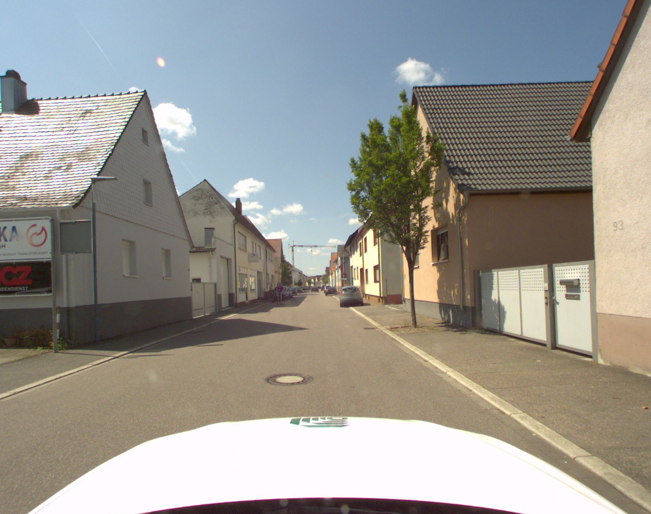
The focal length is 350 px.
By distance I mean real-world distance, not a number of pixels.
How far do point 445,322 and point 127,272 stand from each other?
11.6 metres

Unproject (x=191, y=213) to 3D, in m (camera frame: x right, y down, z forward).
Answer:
(-10.57, -3.30, 27.88)

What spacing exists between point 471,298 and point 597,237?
4955 mm

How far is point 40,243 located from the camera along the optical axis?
9.52 m

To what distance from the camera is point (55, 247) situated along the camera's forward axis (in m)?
9.66

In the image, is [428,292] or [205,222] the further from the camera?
[205,222]

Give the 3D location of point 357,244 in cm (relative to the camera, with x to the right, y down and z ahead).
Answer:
(360, -130, 4179)

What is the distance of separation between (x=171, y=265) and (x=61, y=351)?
24.4ft

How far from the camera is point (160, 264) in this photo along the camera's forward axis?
14816 mm

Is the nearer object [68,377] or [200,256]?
[68,377]

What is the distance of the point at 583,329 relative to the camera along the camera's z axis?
6640 millimetres

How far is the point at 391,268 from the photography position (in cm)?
2435

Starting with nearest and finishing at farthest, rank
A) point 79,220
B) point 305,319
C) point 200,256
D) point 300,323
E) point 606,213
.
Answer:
point 606,213, point 79,220, point 300,323, point 305,319, point 200,256

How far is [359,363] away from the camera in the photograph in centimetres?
679

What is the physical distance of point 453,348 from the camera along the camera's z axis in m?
8.04

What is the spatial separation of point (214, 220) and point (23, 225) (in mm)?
18385

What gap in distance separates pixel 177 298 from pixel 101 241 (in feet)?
19.0

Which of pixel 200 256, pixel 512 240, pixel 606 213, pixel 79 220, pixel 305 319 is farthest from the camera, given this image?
pixel 200 256

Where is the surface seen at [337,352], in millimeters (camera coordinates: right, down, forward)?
(267, 2179, 8009)

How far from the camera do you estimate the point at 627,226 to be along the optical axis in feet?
18.5

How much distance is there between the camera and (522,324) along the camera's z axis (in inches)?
336

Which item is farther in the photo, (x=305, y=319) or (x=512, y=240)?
(x=305, y=319)

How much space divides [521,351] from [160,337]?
1020cm
